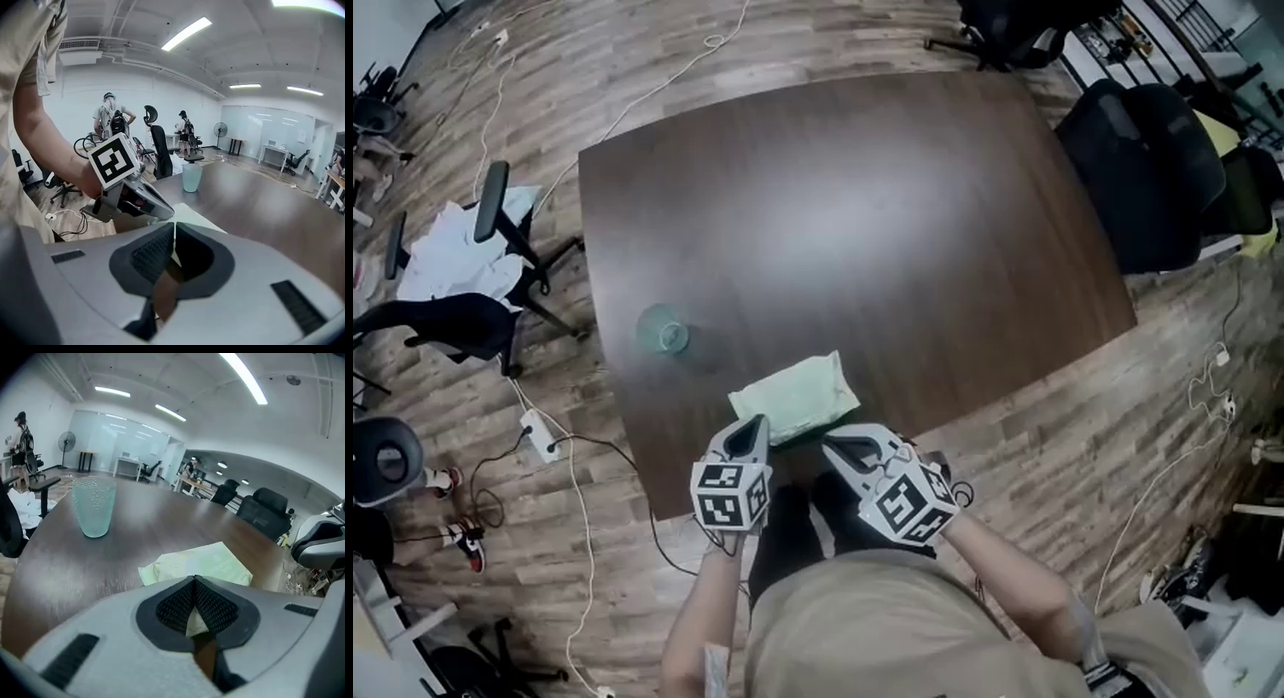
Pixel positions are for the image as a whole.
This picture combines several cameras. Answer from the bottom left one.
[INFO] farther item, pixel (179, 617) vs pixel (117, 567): pixel (117, 567)
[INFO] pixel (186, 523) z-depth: 36.3 cm
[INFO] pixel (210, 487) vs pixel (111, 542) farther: pixel (210, 487)
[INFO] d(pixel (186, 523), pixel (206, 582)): 28.3 cm
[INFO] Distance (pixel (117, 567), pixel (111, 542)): 5.9 cm
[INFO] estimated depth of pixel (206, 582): 8.9 cm
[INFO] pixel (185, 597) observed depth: 8.4 cm
